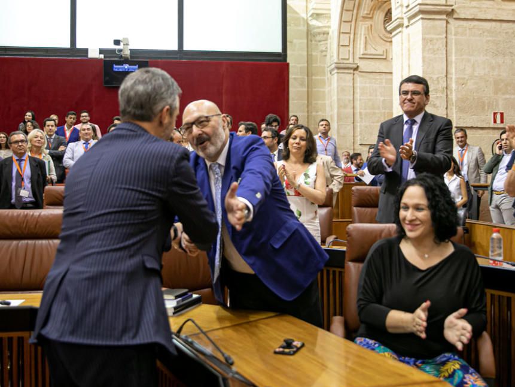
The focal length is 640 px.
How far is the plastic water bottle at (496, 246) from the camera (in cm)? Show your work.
Edges: (496, 227), (496, 265)
Physical size across the line of sight ≈ 27.8 cm
Apparent size = 265 - 227 = 38 px
Depth = focal length · physical size / apparent size = 640 · 27.8 / 38 = 468.2 cm
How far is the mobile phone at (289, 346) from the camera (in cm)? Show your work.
Edges: (273, 352), (304, 344)
Physical size across the line of sight ≈ 10.4 cm
Apparent size = √((304 - 273)² + (352 - 344)²) = 32 px
Depth = focal length · physical size / apparent size = 640 · 10.4 / 32 = 208.0 cm
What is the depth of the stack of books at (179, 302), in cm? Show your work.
Edges: (164, 301), (201, 301)
Physical size across the line of sight ≈ 15.3 cm
Apparent size = 201 - 164 = 37 px
Depth = focal length · physical size / apparent size = 640 · 15.3 / 37 = 264.6 cm
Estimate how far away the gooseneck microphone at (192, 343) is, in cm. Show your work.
Edges: (180, 324), (234, 362)
Physical size across the line of sight ≈ 20.6 cm
Apparent size = √((234 - 180)² + (362 - 324)²) = 66 px
Depth = focal length · physical size / apparent size = 640 · 20.6 / 66 = 199.8 cm
